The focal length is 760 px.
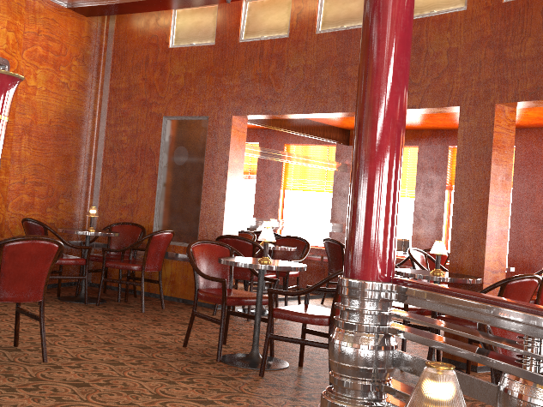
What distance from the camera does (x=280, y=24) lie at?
7750mm

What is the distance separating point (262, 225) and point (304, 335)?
2737 mm

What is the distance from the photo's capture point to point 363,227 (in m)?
3.06

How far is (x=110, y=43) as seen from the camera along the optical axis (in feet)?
29.5

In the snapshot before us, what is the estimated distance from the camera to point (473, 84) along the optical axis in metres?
6.13

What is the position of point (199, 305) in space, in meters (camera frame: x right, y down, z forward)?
(-0.77, 1.09, 8.14)

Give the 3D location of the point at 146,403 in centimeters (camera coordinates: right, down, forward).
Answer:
(-68, 108, 412)

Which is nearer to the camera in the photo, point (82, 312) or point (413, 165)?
point (82, 312)

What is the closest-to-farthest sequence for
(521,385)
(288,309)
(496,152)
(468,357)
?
(521,385) → (468,357) → (288,309) → (496,152)

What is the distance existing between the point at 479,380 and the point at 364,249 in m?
0.67

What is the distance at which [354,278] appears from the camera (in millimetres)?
3074

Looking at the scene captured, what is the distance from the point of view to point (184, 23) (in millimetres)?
8529

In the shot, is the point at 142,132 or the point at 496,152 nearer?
the point at 496,152

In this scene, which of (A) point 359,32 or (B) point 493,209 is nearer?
(B) point 493,209

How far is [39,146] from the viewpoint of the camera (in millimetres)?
8058

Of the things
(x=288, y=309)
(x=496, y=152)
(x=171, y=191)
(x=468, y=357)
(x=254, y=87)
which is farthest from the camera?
(x=171, y=191)

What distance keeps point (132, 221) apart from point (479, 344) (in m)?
4.29

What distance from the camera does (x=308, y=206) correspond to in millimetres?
9622

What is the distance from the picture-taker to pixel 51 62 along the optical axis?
8112mm

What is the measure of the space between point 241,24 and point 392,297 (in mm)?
5538

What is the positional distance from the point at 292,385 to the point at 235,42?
4303 mm

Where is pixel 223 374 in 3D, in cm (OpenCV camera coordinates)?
(-32, 111, 499)

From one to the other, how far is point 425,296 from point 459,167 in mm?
3505
